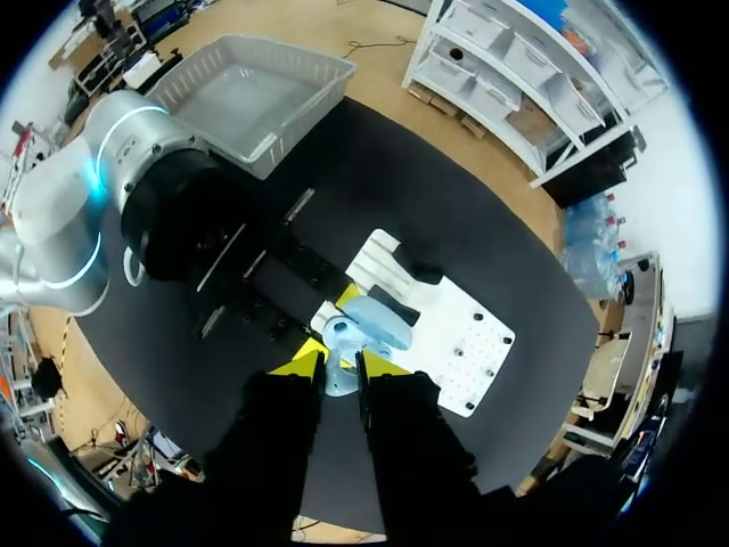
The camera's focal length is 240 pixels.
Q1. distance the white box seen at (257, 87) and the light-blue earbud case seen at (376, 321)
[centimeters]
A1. 47.1

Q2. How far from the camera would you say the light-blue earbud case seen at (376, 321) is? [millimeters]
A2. 140

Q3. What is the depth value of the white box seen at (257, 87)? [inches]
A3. 13.6

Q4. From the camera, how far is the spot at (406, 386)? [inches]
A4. 2.9

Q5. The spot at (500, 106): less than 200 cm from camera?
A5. Yes

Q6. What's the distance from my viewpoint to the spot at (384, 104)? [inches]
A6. 49.0

